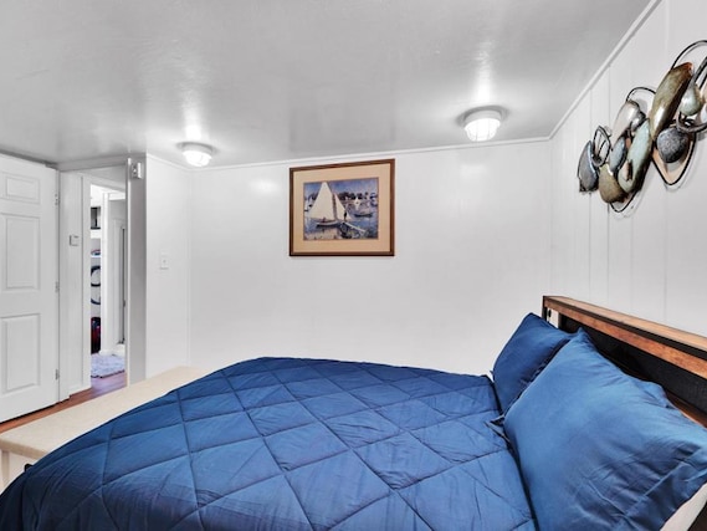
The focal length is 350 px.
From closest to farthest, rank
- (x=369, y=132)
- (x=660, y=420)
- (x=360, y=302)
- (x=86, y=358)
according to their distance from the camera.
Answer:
1. (x=660, y=420)
2. (x=369, y=132)
3. (x=360, y=302)
4. (x=86, y=358)

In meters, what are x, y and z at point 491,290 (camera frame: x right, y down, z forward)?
(1.04, 0.19, 2.63)

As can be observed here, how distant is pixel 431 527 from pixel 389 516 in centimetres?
10

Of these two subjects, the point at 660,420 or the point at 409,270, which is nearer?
the point at 660,420

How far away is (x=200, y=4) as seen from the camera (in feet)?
4.06

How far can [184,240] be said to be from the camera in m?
3.37

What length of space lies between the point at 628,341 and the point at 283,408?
1.28 meters

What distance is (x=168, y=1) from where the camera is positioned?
123 cm

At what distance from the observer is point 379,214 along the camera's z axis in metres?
2.88

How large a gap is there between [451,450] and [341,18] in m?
1.57

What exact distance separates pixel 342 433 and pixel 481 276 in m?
1.81

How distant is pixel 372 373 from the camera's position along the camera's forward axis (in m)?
1.92

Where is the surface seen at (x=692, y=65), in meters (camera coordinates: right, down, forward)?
(0.95, -0.56, 0.97)

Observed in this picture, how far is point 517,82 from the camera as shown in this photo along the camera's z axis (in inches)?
69.3

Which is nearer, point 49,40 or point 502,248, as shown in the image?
point 49,40

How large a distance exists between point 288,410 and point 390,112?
173cm

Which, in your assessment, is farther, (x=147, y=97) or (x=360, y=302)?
(x=360, y=302)

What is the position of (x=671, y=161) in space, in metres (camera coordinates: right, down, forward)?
(0.96, -0.32, 1.05)

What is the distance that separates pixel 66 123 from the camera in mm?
2302

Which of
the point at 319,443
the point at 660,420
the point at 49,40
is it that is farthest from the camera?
the point at 49,40

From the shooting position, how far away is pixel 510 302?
2602 mm

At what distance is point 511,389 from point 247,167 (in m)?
2.81

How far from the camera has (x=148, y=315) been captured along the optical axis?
2918mm
